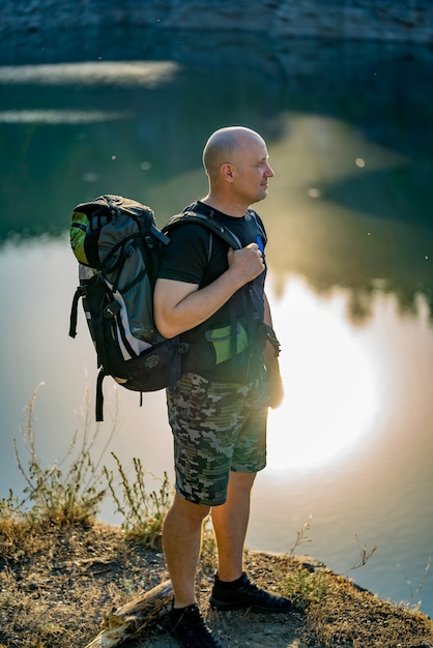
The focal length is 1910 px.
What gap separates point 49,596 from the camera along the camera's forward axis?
5.40 meters

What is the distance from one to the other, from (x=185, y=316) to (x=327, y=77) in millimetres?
29000

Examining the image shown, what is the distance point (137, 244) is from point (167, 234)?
20cm

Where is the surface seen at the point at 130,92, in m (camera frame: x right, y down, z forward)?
(-1.33, -3.57, 29.50)

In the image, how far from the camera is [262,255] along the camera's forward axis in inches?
183

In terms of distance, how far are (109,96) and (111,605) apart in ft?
77.1

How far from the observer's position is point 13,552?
5.77 meters

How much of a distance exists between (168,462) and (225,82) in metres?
23.8

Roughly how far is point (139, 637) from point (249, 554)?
1.31 meters

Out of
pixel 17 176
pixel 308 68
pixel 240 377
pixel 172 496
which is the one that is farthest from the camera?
pixel 308 68

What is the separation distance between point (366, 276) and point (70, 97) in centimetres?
1370

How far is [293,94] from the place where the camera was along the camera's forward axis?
30031mm

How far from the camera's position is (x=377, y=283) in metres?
14.3

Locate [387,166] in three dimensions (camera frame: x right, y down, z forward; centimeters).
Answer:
(195, -179, 2170)

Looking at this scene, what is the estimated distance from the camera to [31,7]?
133ft

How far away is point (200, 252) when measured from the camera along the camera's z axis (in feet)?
14.2

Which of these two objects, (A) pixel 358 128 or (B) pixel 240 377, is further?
(A) pixel 358 128

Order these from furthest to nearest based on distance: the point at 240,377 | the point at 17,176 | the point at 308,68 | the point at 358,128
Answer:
the point at 308,68 > the point at 358,128 > the point at 17,176 > the point at 240,377

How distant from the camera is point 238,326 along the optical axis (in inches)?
179

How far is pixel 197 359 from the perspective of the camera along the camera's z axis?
14.6ft

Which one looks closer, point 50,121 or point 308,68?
point 50,121

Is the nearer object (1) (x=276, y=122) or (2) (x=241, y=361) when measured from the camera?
(2) (x=241, y=361)

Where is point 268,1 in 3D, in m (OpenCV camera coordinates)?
(1.14, -7.04, 41.75)
